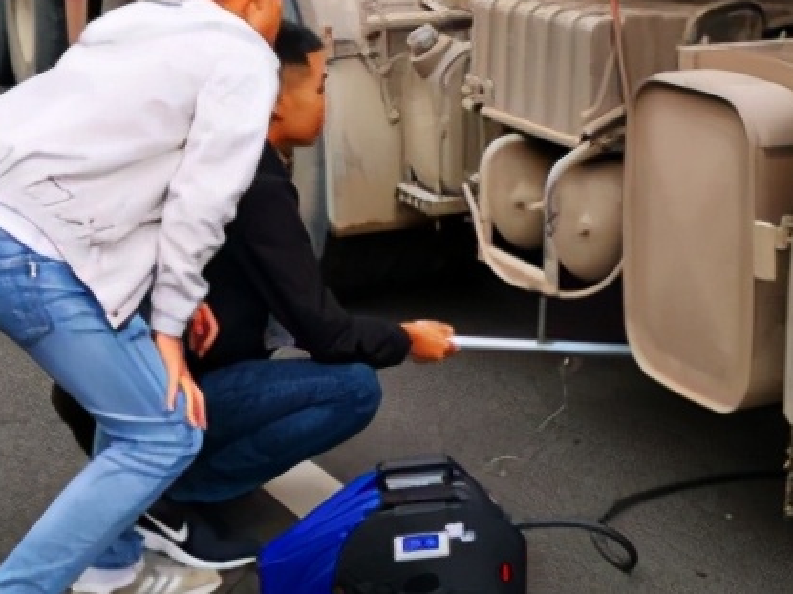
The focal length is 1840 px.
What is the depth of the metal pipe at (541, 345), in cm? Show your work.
Edge pixels: (453, 342), (631, 351)
Physical size ≈ 39.3 cm
Size in the image = sqrt((631 - 453)^2 + (351 - 342)^2) = 178 px
Distance from the camera = focal length * physical size / size in the image = 1840 * 39.3 / 178 = 406.2 cm
